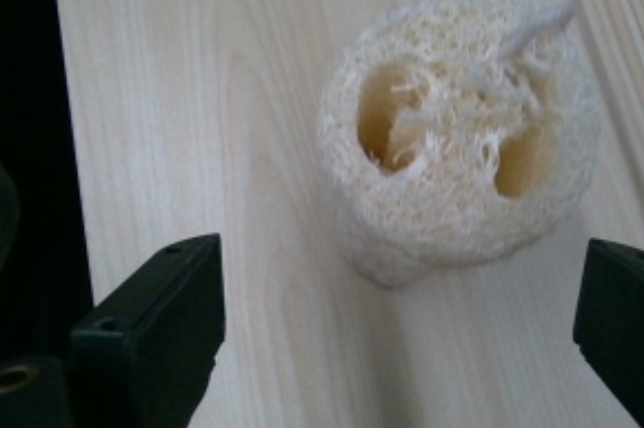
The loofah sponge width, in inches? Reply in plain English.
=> A gripper closing on the loofah sponge needs an opening of about 2.3 inches.
